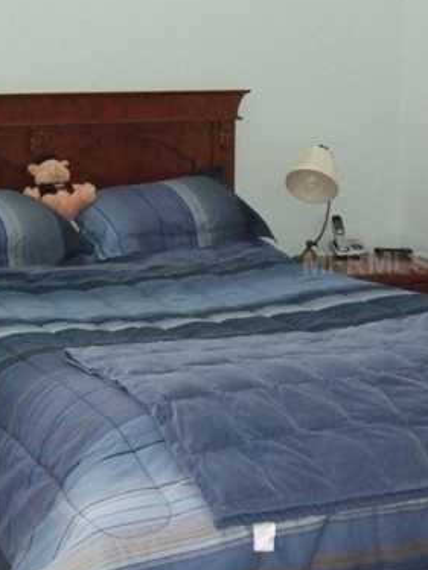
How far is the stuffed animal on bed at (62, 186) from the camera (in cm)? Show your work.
Edge pixels: (27, 165), (91, 203)
Physical size ~ 23.7 cm
Size in pixels = sqrt((91 - 27)**2 + (203 - 165)**2) = 74 px
Focal length ~ 1280 px
Depth = focal length * physical size / size in pixels = 1280 * 23.7 / 74 = 409.9 cm
